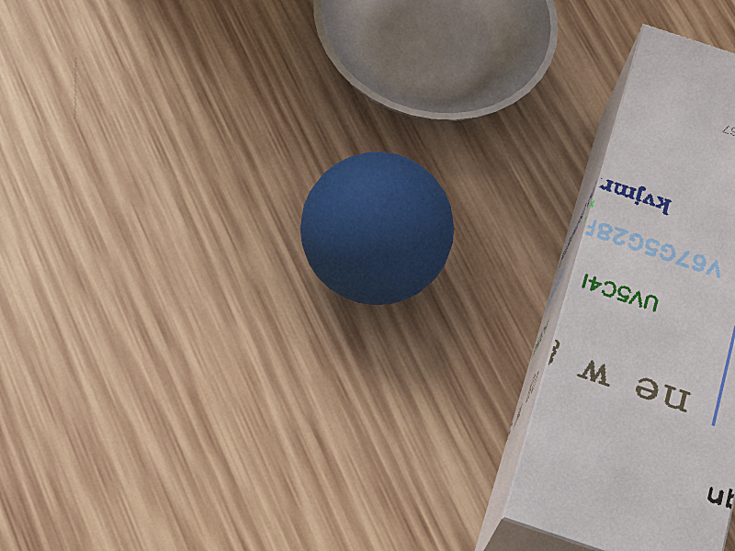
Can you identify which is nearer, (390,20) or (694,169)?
(694,169)

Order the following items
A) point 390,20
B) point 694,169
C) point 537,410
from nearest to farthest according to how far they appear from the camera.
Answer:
point 537,410
point 694,169
point 390,20

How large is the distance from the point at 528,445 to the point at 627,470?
33mm

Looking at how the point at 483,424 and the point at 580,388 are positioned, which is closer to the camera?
the point at 580,388

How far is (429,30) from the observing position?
0.743 meters

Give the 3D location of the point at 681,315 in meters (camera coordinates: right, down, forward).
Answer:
(0.108, 0.014, 0.622)

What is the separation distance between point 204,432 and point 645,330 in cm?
16.2

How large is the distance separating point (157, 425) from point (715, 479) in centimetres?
19.9

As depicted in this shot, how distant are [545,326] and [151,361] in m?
0.145

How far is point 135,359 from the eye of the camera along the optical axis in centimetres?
66.3

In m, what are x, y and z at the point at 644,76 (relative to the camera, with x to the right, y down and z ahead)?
(0.102, -0.073, 0.667)

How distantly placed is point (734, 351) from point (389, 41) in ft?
0.678

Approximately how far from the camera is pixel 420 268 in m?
0.650

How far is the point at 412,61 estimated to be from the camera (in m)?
0.735

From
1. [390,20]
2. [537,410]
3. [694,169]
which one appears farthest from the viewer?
[390,20]

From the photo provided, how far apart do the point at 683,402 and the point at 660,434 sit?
0.015 m

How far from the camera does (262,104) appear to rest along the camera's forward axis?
721mm

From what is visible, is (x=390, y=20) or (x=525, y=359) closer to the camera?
(x=525, y=359)

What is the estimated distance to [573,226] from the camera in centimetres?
68.7

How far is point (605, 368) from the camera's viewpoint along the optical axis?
0.609 meters

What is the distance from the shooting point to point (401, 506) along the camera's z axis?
65.0 cm

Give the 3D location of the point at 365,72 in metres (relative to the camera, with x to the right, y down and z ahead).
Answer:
(-0.001, -0.082, 0.727)

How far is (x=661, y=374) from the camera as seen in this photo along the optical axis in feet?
2.004
